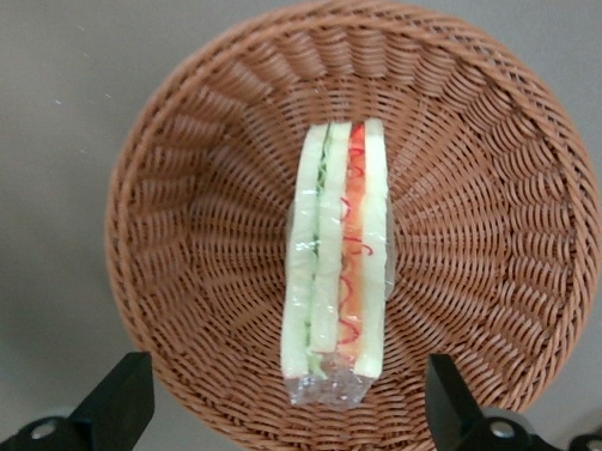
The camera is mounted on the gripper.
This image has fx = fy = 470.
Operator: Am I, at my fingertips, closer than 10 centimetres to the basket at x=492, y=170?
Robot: Nope.
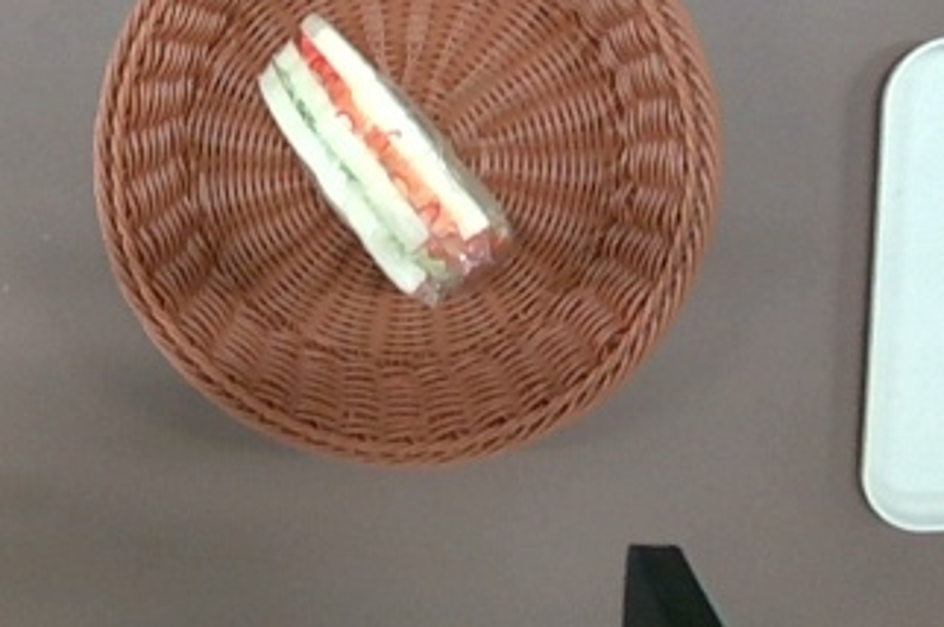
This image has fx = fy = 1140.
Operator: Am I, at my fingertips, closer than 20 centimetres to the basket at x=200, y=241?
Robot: Nope.
